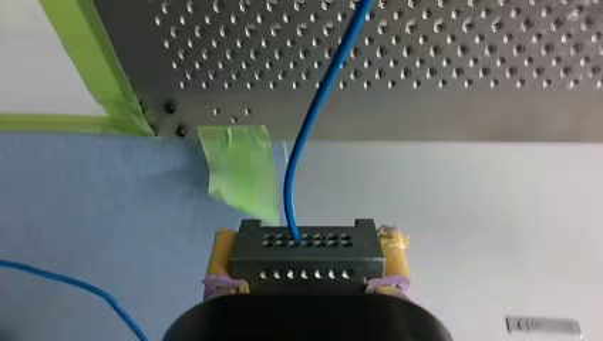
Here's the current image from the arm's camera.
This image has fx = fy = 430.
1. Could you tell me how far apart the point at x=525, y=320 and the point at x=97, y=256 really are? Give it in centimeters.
66 centimeters
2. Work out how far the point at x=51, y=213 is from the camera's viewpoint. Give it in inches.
20 inches
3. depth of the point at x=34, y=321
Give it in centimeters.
70 centimeters
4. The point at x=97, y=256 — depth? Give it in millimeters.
568 millimeters
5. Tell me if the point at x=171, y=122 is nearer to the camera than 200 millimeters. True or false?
False
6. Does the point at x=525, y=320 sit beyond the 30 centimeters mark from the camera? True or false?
True
